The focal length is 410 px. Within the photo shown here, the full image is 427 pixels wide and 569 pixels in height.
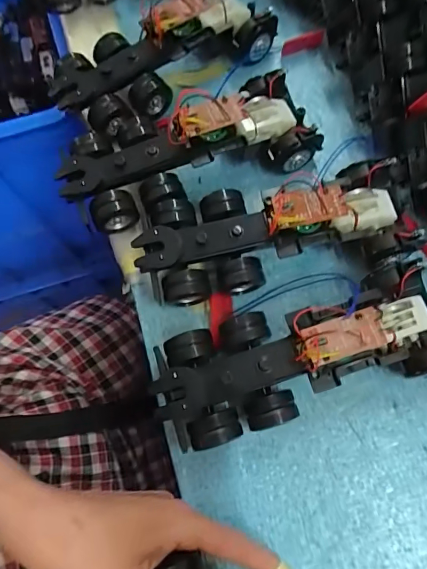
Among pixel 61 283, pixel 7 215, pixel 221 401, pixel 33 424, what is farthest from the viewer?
pixel 61 283

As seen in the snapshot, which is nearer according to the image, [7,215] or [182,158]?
[182,158]

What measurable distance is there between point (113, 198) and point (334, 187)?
0.496 feet

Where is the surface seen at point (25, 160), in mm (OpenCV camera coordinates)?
(-192, -126, 422)

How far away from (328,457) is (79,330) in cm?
29.5

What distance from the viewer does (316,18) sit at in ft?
1.217

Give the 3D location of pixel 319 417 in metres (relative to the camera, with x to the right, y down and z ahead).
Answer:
(0.071, 0.088, 0.276)

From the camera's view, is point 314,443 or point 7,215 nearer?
point 314,443

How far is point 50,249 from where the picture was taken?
23.33 inches

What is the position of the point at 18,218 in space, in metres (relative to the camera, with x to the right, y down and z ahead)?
(-0.239, -0.082, 0.509)

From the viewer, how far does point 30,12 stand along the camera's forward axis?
2.084 ft

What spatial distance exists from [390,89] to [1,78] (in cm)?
59.5

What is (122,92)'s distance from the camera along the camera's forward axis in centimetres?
33.0

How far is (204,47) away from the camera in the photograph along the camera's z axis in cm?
34.3

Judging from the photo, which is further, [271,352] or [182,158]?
[182,158]

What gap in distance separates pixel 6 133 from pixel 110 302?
20.9 cm

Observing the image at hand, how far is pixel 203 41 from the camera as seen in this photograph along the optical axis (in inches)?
13.31

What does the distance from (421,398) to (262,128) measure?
8.74 inches

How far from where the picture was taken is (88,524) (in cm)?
21.2

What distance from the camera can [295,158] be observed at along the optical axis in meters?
0.316

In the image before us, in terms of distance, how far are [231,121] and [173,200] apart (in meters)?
0.068

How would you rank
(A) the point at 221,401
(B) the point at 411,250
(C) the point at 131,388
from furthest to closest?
(C) the point at 131,388, (B) the point at 411,250, (A) the point at 221,401

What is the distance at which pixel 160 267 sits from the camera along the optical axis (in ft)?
0.915
